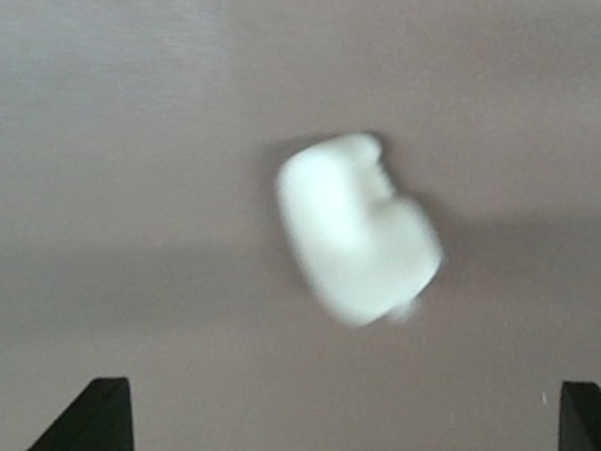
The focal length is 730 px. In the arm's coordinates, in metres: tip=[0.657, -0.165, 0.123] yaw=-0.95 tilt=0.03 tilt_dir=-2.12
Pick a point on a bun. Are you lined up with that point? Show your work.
Bun: at (357, 228)
Where the gripper would land: (360, 274)
Error right in the image ≈ -0.001 m
Error up in the image ≈ 0.018 m
Image right, in the arm's axes = (cos(yaw), sin(yaw)) = (cos(-0.95), sin(-0.95)) = (0.582, -0.813)
Image up, in the arm's axes = (-sin(yaw), cos(yaw)) = (0.813, 0.582)
Move = error right · image right + error up · image up = -0.001 · (0.582, -0.813) + 0.018 · (0.813, 0.582) = (0.014, 0.011) m
Goal = tip + move = (0.657, -0.165) + (0.014, 0.011) = (0.671, -0.154) m
Length of the move = √(0.014² + 0.011²) = 0.018 m
Lined up (within 0.02 m)? 0.018 < 0.02, so yes
